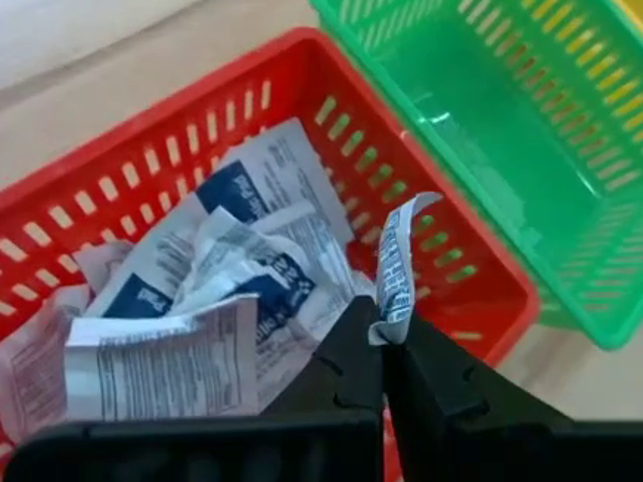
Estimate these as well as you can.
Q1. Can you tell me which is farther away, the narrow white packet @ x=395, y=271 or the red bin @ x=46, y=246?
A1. the red bin

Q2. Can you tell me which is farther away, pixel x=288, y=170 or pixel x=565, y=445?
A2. pixel x=288, y=170

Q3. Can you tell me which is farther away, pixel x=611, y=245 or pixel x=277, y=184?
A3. pixel x=611, y=245

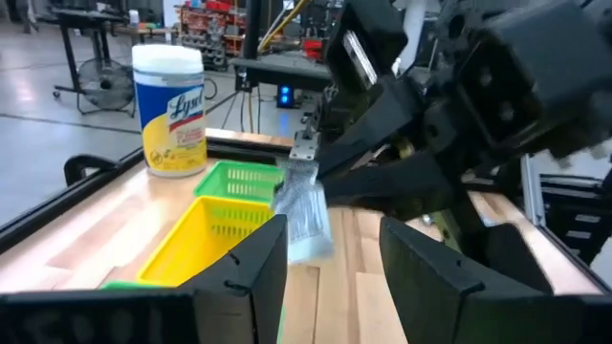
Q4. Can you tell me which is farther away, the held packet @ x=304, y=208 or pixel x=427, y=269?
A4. the held packet @ x=304, y=208

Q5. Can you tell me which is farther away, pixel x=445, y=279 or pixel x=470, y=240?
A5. pixel x=470, y=240

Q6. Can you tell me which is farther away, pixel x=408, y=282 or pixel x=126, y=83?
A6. pixel x=126, y=83

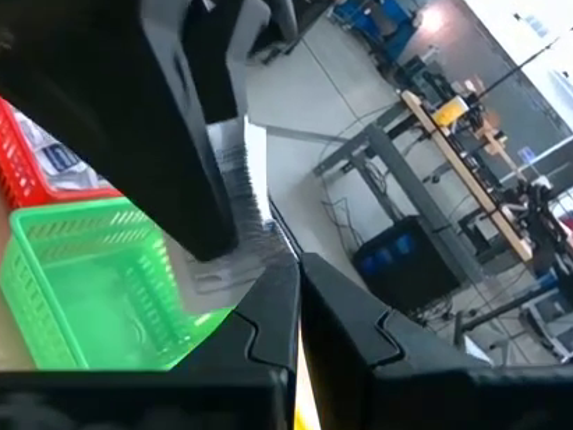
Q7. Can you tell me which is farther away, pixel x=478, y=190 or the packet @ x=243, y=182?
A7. pixel x=478, y=190

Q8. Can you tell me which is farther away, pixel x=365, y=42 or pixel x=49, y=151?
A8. pixel x=365, y=42

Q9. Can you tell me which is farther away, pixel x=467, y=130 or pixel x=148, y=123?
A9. pixel x=467, y=130

